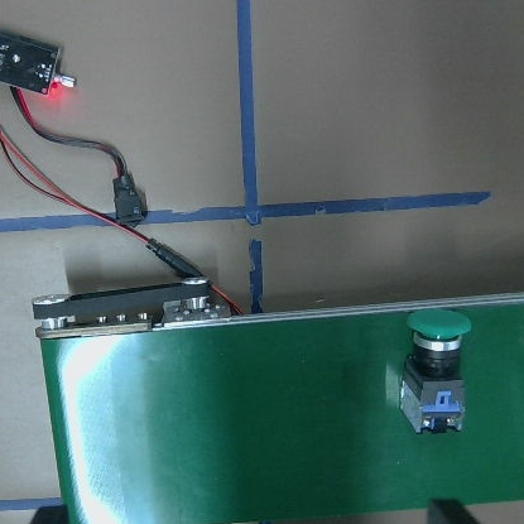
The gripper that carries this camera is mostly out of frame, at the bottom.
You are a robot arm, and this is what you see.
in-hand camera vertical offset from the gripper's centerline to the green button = Up: 2.0 cm
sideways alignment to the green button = Right: 14.0 cm
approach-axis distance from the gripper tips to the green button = 23.3 cm
